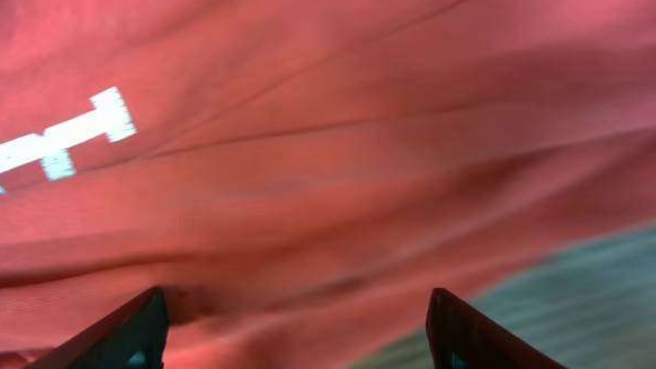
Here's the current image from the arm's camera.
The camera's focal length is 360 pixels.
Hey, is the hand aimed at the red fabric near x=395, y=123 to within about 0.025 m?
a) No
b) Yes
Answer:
a)
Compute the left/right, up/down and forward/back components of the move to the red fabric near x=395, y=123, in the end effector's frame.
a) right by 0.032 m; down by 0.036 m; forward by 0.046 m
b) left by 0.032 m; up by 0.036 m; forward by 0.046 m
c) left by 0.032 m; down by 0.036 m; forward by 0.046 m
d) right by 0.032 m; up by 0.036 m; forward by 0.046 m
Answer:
d)
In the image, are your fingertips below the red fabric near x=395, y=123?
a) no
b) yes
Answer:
b)
